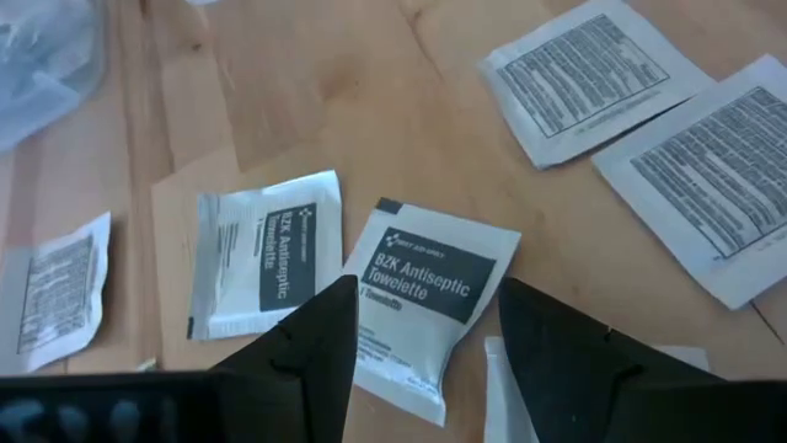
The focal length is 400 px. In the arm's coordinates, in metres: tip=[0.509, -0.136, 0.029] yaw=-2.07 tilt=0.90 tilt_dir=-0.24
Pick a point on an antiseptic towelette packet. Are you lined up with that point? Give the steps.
Antiseptic towelette packet: at (423, 297)
Going straight down, the gripper lands at: (437, 299)
Gap right in the picture: about -0.004 m
Gap up in the picture: about 0.001 m
Picture right, in the arm's axes = (cos(yaw), sin(yaw)) = (cos(-2.07), sin(-2.07)) = (-0.479, -0.878)
Picture up, in the arm's axes = (-sin(yaw), cos(yaw)) = (0.878, -0.479)
Move = gap right * picture right + gap up * picture up = -0.004 * (-0.479, -0.878) + 0.001 * (0.878, -0.479) = (0.003, 0.003) m
Goal = tip + move = (0.509, -0.136) + (0.003, 0.003) = (0.512, -0.133) m
Distance to move = sqrt(0.003^2 + 0.003^2) = 0.004 m
Lined up (within 0.02 m)? 0.004 < 0.02, so yes
